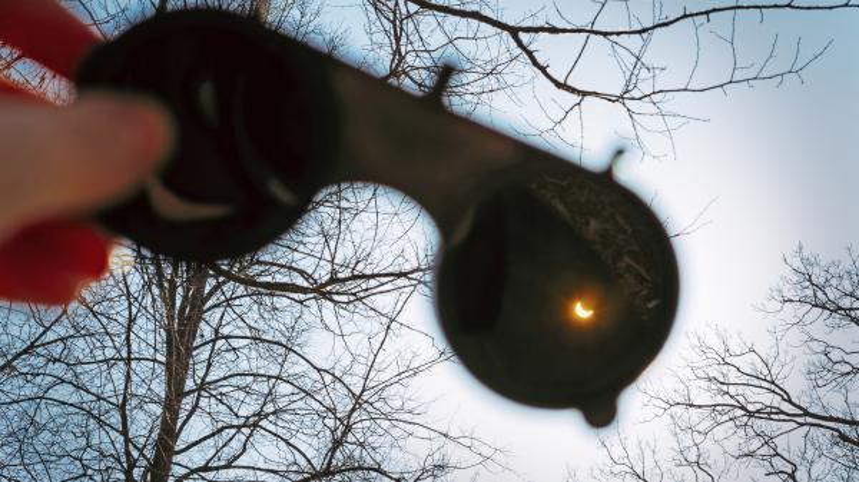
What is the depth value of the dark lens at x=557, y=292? ~6.8 inches.
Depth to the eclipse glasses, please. ~6.8 inches.
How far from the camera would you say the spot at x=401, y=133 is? ~6.9 inches.
